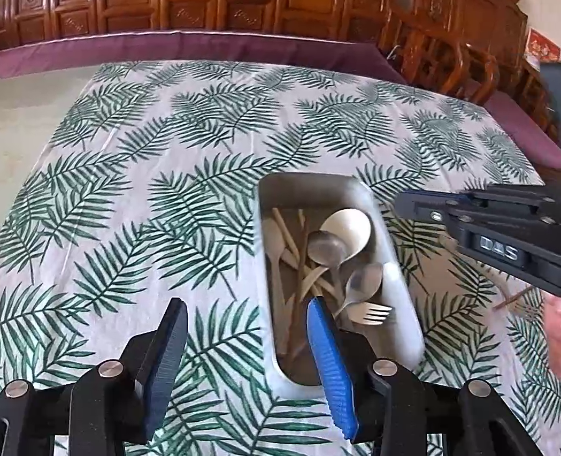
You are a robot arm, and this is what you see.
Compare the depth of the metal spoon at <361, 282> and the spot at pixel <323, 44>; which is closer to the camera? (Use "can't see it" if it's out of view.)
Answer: metal spoon at <361, 282>
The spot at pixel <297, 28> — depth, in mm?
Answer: 1113
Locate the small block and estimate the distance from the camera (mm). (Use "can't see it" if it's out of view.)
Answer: can't see it
